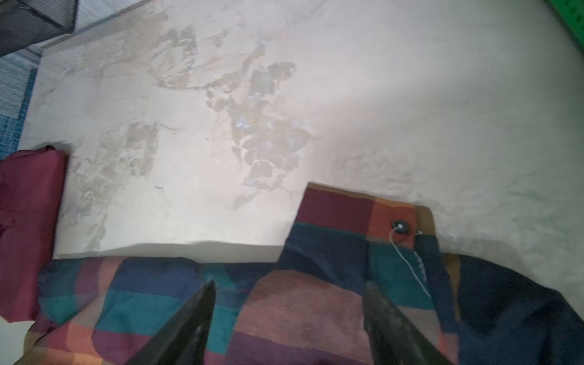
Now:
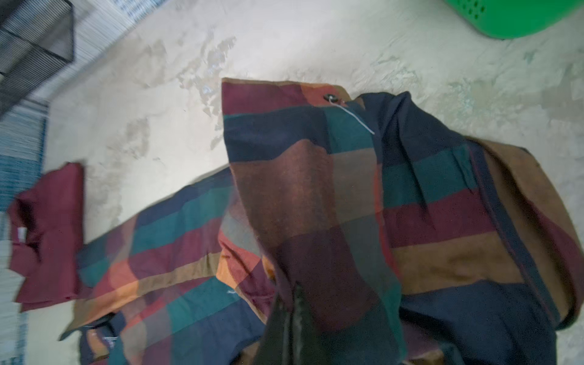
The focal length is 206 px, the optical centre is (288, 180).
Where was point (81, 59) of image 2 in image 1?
[87, 14]
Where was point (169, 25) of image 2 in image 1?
[206, 11]
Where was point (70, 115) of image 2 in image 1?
[64, 81]
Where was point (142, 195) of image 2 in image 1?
[133, 227]
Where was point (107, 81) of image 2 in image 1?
[115, 55]
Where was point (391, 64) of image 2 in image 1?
[528, 205]
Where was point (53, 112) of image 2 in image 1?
[45, 67]
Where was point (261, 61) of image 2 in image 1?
[325, 115]
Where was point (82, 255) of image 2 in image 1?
[47, 278]
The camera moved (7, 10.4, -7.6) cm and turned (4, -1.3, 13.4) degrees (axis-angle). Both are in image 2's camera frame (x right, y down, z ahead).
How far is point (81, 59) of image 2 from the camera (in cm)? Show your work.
Match in image 1: (87, 14)
Lens distortion: small, but non-square pixels can throw off triangulation
Depth by eye ~ 52.6 cm
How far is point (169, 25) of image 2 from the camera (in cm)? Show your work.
Match in image 1: (206, 11)
Lens distortion: small, but non-square pixels can throw off triangulation
Depth by eye ~ 40.3 cm
